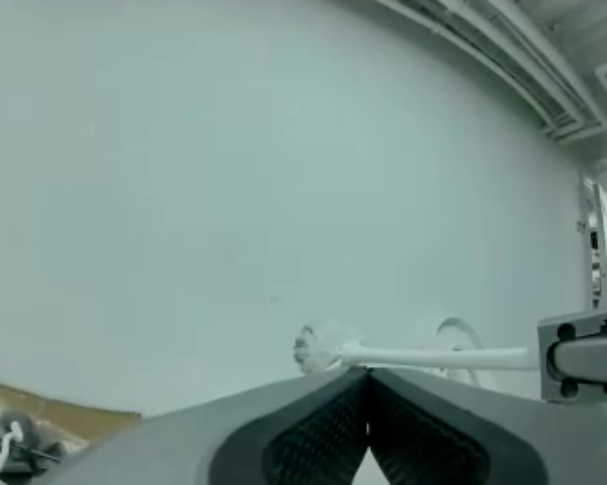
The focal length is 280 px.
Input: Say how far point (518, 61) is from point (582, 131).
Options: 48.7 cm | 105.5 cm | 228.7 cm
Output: 105.5 cm
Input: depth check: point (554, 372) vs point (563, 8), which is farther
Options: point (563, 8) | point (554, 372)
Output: point (563, 8)
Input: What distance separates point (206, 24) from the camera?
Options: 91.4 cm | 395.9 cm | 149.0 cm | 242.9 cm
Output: 91.4 cm
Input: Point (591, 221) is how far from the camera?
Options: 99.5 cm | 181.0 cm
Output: 181.0 cm
